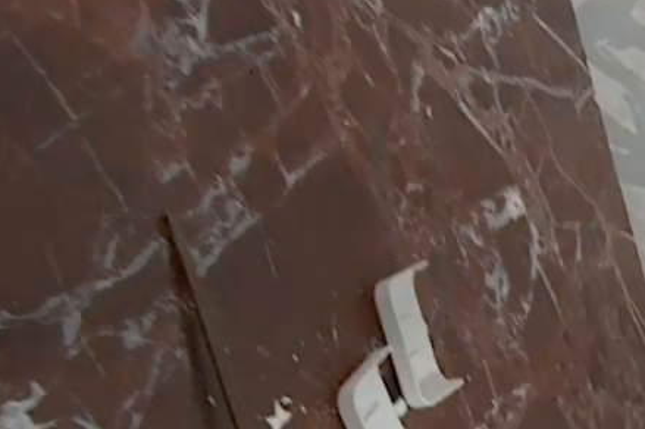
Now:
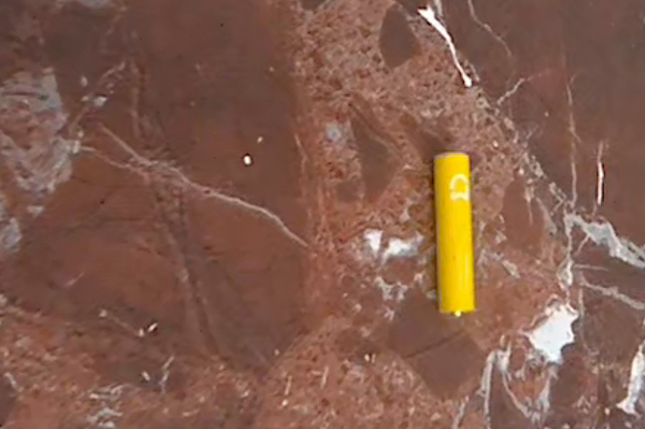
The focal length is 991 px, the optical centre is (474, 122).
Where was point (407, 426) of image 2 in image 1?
out of view
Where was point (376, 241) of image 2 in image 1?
out of view
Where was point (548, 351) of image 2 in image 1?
out of view
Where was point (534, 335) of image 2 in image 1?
out of view
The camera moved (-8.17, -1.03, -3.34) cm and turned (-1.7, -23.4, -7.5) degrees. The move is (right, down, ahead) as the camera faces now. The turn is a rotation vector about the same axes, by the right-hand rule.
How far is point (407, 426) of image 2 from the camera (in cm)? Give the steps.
Match in image 1: out of view, so can't triangulate
Depth ≈ 27.4 cm
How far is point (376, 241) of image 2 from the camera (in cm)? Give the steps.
Match in image 1: out of view, so can't triangulate
Depth ≈ 27.8 cm
